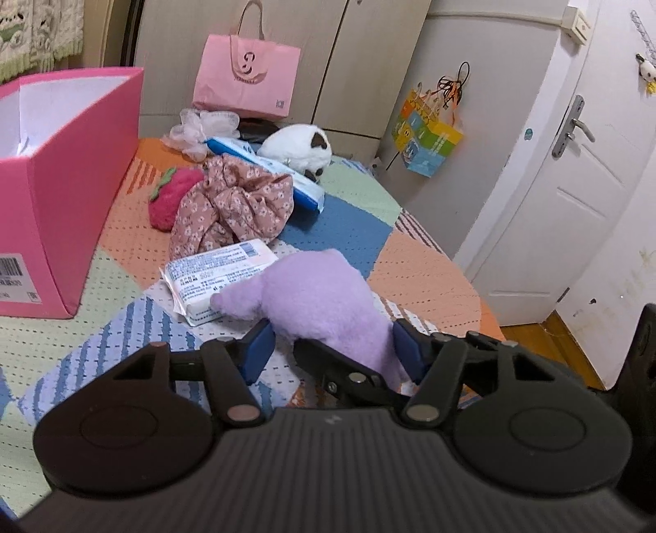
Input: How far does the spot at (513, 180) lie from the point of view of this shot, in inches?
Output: Roughly 29.7in.
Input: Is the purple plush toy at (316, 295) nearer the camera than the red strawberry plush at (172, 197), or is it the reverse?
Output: The purple plush toy.
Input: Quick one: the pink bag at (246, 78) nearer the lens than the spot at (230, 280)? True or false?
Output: False.
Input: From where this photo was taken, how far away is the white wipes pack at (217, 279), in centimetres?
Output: Roughly 18.3cm.
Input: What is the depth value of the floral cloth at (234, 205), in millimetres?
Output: Roughly 210mm.
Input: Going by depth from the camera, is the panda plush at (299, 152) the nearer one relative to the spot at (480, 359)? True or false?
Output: False.
